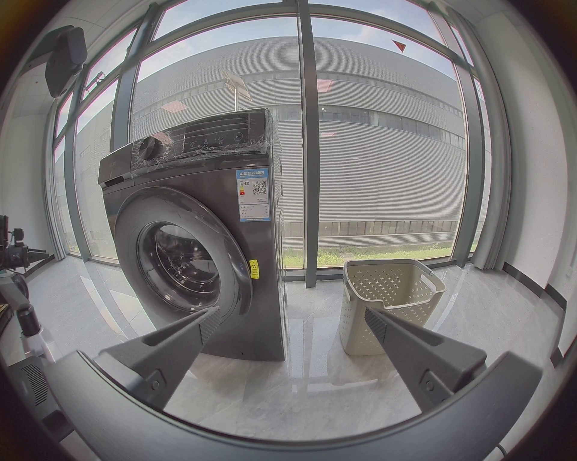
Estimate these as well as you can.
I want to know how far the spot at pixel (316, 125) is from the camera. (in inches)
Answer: The camera is 27.6 in from the spot at pixel (316, 125).
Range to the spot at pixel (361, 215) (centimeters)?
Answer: 96.3 cm, roughly.
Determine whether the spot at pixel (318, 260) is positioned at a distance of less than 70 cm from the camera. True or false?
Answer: false
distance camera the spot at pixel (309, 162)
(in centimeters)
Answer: Maybe 76.3 cm.
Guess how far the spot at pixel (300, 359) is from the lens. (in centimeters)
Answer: Around 54.0 cm.
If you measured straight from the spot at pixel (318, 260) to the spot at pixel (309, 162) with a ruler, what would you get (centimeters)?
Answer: Somewhere around 65.6 cm.
